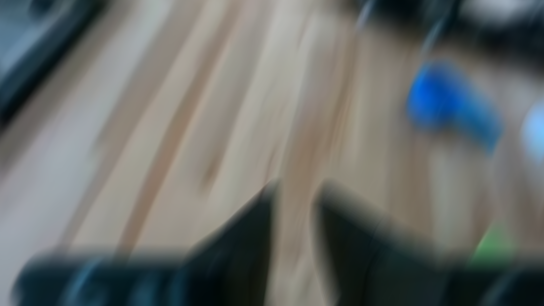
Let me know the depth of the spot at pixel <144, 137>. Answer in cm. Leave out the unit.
25.8
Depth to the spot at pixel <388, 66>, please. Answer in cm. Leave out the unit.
37.2
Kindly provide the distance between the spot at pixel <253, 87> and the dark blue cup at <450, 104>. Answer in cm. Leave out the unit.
23.5
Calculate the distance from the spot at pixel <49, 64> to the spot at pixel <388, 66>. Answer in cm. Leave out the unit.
39.1
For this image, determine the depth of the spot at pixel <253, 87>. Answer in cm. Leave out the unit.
31.1
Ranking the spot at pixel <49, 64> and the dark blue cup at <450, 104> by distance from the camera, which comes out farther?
dark blue cup at <450, 104>
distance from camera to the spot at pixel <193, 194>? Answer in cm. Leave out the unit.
24.4
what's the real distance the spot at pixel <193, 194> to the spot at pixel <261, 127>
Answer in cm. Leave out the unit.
9.7
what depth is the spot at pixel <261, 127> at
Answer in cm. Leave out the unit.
28.9
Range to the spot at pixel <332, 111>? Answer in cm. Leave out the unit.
31.8
